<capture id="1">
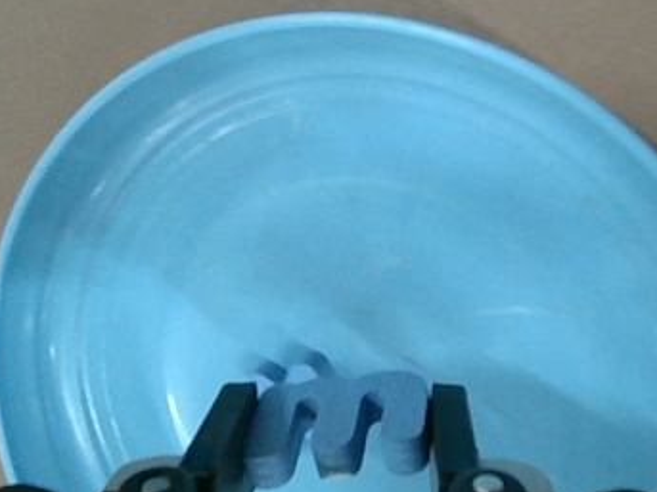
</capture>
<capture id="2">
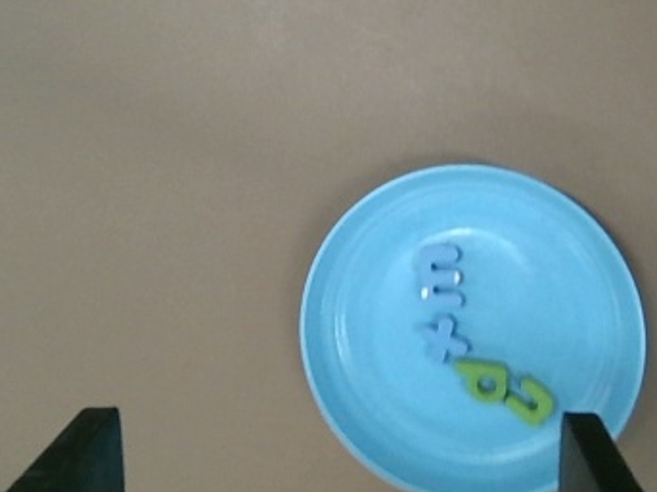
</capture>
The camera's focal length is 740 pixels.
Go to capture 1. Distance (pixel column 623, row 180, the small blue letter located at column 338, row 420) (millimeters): 76
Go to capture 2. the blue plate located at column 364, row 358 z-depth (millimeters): 467
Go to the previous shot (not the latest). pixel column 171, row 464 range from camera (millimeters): 131
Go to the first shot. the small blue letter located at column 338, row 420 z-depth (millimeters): 147
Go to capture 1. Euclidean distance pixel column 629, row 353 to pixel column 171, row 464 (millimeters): 105
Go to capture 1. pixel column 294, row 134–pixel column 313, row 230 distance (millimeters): 25
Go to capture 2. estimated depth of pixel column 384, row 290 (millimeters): 461
